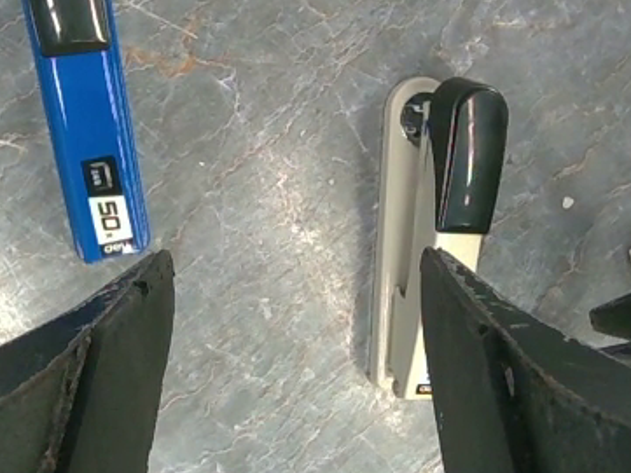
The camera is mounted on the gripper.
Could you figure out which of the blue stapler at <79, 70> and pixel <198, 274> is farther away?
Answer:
Pixel <198, 274>
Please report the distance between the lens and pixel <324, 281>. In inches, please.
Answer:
13.2 inches
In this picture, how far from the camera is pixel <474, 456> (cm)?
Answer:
10.6 centimetres
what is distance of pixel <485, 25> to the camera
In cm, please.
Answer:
34.9 centimetres
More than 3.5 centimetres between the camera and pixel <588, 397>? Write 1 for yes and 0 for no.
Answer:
1
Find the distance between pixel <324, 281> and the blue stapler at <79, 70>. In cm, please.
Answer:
15.2 centimetres
